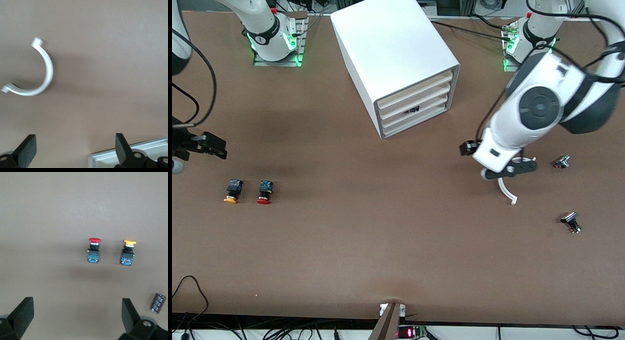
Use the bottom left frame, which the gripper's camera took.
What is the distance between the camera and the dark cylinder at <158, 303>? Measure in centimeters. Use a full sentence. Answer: In this image, the depth of the dark cylinder at <158, 303> is roughly 49.6 centimeters.
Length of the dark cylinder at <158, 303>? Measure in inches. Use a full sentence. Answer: A ruler laid along the dark cylinder at <158, 303> would read about 2.6 inches.
